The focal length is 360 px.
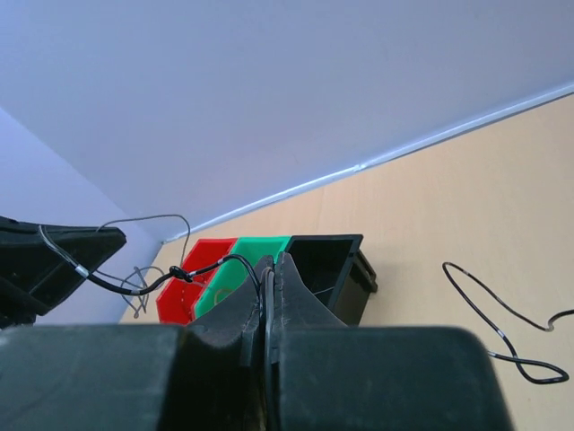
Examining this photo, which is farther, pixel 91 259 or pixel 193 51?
pixel 193 51

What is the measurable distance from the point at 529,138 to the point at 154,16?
2.033 ft

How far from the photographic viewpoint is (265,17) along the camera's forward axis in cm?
55.9

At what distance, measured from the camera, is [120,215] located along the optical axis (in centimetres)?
94.4

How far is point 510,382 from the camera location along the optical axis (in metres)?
0.319

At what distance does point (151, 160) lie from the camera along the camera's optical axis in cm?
81.3

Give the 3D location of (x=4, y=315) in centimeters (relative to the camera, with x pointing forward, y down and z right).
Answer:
(26.8, 7.4, -21.6)

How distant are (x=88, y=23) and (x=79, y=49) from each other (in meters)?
0.059

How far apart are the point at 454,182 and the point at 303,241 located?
0.247 metres

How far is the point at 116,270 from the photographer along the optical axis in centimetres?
88.8

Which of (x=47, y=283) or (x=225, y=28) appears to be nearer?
(x=47, y=283)

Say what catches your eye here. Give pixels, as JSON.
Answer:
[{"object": "dark cable", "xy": [178, 271]}]

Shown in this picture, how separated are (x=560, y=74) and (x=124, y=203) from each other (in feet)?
3.144

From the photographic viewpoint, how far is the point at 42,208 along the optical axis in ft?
2.561

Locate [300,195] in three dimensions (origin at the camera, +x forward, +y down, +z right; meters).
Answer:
(0.751, -0.048, 0.026)

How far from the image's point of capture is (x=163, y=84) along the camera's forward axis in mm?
671

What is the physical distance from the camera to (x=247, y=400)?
0.060 m

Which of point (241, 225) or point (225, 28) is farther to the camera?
point (241, 225)
